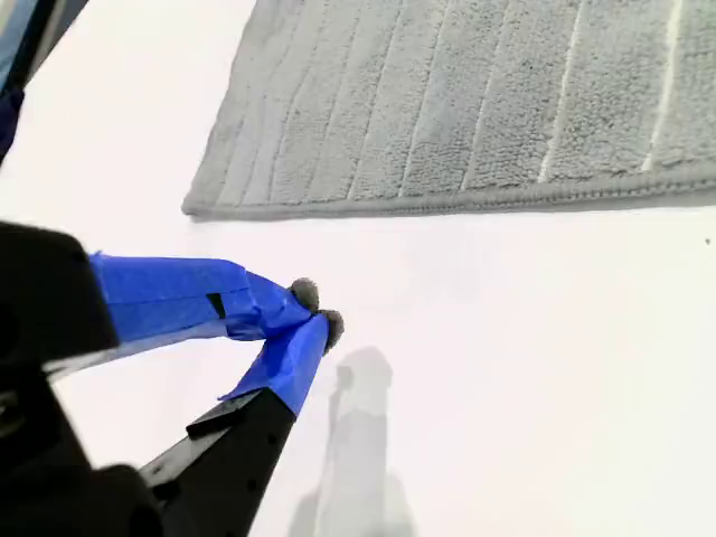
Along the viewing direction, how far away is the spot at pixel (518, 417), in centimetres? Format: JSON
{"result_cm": 12.8}
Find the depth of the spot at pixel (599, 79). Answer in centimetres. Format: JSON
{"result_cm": 13.8}
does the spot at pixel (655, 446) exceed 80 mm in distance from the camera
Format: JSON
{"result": true}
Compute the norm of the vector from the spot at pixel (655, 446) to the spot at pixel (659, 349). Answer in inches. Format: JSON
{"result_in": 0.8}
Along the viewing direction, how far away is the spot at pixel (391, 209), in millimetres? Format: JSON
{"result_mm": 176}
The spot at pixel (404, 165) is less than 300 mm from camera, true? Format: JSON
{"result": true}
